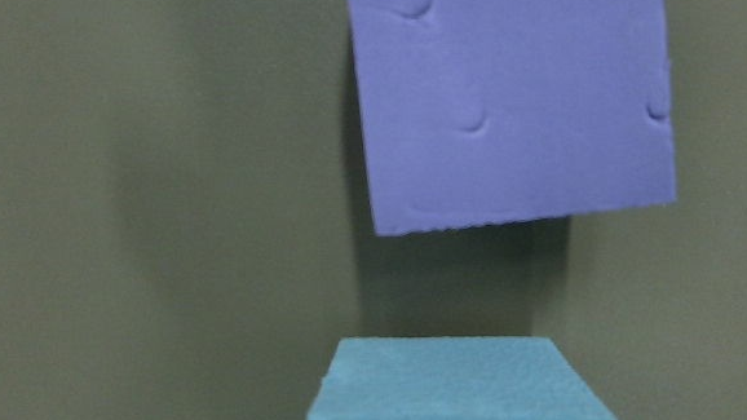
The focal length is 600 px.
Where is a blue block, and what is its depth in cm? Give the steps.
Location: (459, 406)
Opposite edges: (310, 407), (606, 407)
Size in pixels = 606 - 310 = 296 px
Actual size ~ 5.6 cm
Depth = focal length * actual size / size in pixels = 600 * 5.6 / 296 = 11.4 cm
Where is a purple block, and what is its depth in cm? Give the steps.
Location: (512, 63)
Opposite edges: (357, 81), (667, 48)
Size in pixels = sqrt((667 - 357)**2 + (81 - 48)**2) = 312 px
Actual size ~ 6.1 cm
Depth = focal length * actual size / size in pixels = 600 * 6.1 / 312 = 11.7 cm
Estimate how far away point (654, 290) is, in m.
0.187
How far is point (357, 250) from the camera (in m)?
0.180
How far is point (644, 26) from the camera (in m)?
0.116
